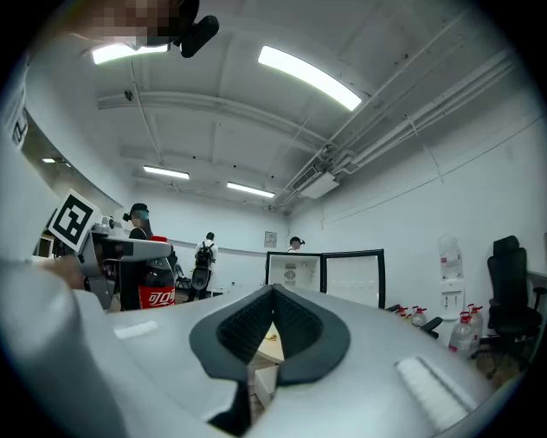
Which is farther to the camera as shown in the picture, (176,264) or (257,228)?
(257,228)

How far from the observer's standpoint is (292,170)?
336.3cm

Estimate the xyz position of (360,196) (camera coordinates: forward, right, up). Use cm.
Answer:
(242.0, 180.9, 47.6)

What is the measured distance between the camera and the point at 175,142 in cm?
238.0

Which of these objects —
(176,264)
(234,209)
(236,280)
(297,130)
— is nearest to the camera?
(297,130)

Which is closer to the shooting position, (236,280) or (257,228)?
(236,280)

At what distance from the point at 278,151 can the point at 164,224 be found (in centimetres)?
395.9

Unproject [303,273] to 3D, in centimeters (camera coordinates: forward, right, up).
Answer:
(108.5, 26.2, -48.2)

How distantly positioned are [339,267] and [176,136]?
369.2 centimetres

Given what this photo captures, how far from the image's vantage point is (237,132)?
2314mm

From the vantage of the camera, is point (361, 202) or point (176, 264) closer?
point (361, 202)

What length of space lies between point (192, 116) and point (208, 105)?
354 mm

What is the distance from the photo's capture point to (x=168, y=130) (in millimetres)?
2053

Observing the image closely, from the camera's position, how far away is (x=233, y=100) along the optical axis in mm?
1680

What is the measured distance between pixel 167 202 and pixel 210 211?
1.48 metres

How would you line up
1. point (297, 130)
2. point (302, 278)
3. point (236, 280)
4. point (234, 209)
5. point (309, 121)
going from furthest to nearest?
1. point (234, 209)
2. point (236, 280)
3. point (297, 130)
4. point (309, 121)
5. point (302, 278)

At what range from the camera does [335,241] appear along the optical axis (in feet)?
9.48

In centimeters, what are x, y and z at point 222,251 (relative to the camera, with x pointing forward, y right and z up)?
(394.8, -160.8, -103.4)

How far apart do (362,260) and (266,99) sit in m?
2.57

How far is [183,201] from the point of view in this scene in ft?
12.40

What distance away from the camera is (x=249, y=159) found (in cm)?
305.0

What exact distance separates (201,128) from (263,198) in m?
2.82

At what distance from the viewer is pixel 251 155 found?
292.0cm
